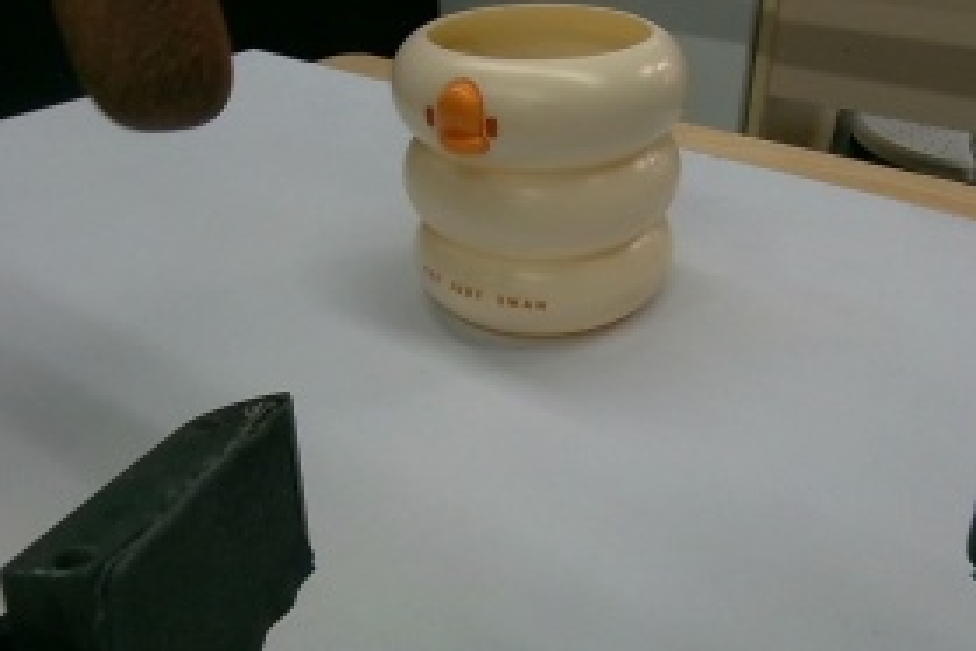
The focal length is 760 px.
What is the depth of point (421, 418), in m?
0.252
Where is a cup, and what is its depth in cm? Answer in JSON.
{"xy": [543, 166], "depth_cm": 24.3}
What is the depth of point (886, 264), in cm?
33.5
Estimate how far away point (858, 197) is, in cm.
38.9
